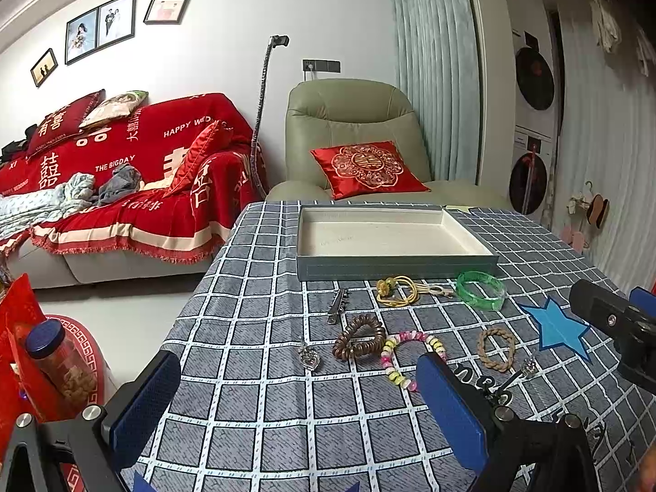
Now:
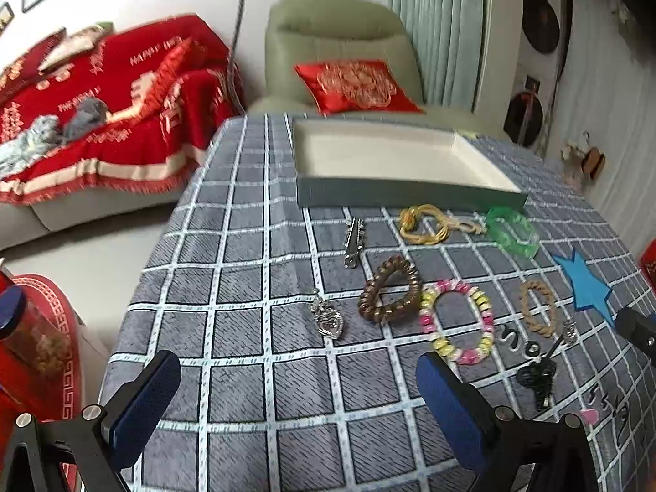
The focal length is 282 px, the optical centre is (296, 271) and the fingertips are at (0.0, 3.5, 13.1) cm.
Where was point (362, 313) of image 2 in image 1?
[334, 353]
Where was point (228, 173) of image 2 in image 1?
[246, 251]
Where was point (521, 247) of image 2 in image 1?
[488, 302]
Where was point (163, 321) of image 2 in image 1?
[190, 353]
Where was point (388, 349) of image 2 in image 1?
[352, 379]
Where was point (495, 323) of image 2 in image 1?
[449, 363]
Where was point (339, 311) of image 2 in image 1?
[319, 353]
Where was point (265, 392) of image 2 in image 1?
[258, 403]
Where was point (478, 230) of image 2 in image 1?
[447, 292]
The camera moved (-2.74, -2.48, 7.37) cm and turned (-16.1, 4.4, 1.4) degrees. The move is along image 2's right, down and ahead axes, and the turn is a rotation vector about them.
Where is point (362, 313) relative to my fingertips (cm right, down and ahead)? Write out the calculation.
Match in image 1: (334, 353)
Lens distortion: small
Without the rotation = (334, 353) rotated by (16.1, -4.4, -1.4) degrees = (312, 271)
Parallax in x = 312 - 362 = -50 px
Pixels from centre = 312 - 296 = 16 px
Depth = (focal length × move right - pixels from centre × move ahead) / parallax = (282 × (-2.74) - 16 × 7.37) / (-50) = (-772.68 - 117.92) / (-50) = -890.6 / (-50) = 17.8 cm
Right of the camera = (x - centre x) × depth / focal length = (362 - 296) × 17.8 / 282 = 4.2 cm
Down from the camera = (y - centre y) × depth / focal length = (313 - 271) × 17.8 / 282 = 2.7 cm
Offset = (right, down, depth) - fingertips = (4.2, 2.7, 17.8) - (0.0, 3.5, 13.1) = (4.2, -0.8, 4.7) cm
Between the fingers? no
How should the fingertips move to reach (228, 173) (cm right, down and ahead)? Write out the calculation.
Match in image 1: (246, 251)
Lens distortion: too large to triangulate
Depth by eye ≈ 32.3 cm
Right of the camera ≈ -8.4 cm
Down from the camera ≈ -12.0 cm
Offset = (right, down, depth) - fingertips = (-8.4, -12.0, 32.3) - (0.0, 3.5, 13.1) = (-8.4, -15.5, 19.2) cm
Between the fingers? no
